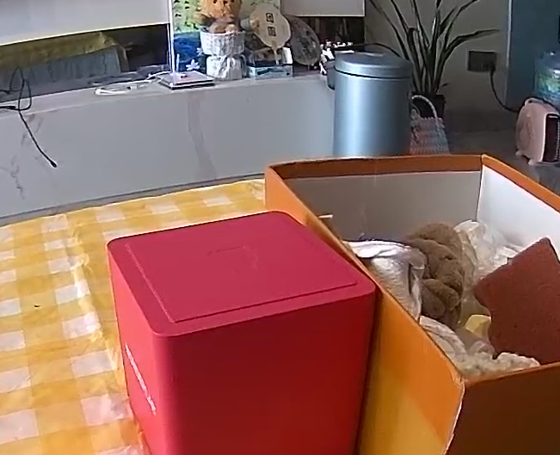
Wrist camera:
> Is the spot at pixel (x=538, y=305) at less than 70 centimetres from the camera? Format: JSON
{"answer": true}
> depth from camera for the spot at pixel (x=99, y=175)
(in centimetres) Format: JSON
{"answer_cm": 183.0}
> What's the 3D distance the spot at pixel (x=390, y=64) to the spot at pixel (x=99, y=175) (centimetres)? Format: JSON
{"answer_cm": 92.7}
